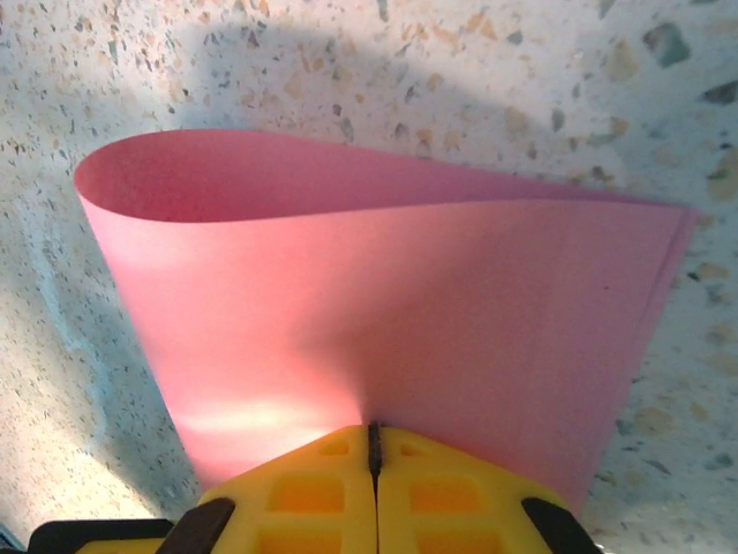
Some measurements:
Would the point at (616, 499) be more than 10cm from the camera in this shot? No.
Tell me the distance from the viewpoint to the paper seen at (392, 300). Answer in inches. 2.9in.
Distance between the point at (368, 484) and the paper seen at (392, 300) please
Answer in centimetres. 2.8cm.
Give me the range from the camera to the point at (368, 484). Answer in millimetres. 67mm.
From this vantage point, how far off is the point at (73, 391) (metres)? 0.177m.
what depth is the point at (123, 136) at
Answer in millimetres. 103mm.
